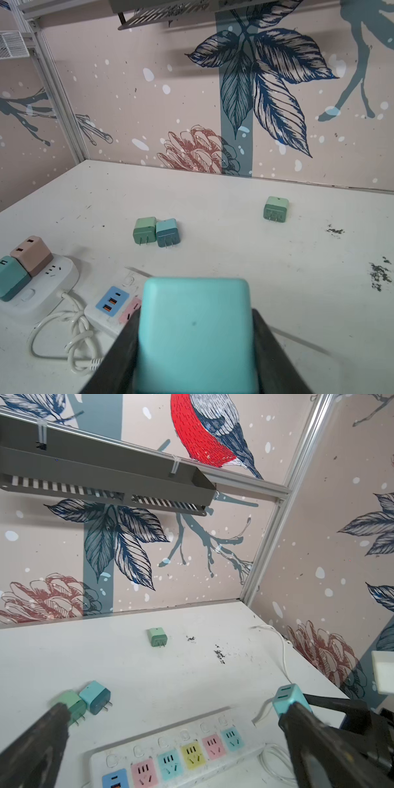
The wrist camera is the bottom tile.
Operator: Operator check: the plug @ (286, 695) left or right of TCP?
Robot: Right
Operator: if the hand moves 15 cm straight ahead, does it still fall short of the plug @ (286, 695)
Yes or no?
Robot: No
